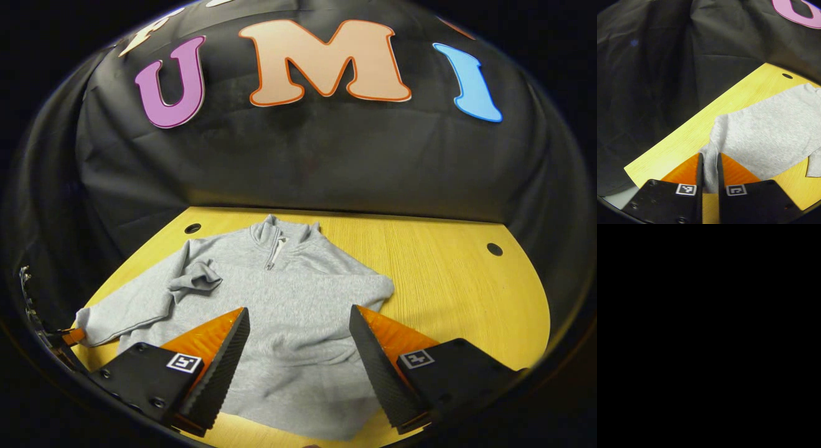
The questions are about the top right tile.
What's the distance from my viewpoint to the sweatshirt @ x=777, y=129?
17.5 cm
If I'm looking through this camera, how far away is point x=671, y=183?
6.5 cm
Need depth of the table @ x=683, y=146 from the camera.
16.9 cm
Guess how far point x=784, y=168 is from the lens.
11.8 cm
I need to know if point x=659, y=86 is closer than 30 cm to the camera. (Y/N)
N
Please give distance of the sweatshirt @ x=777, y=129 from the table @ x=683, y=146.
16.9 cm
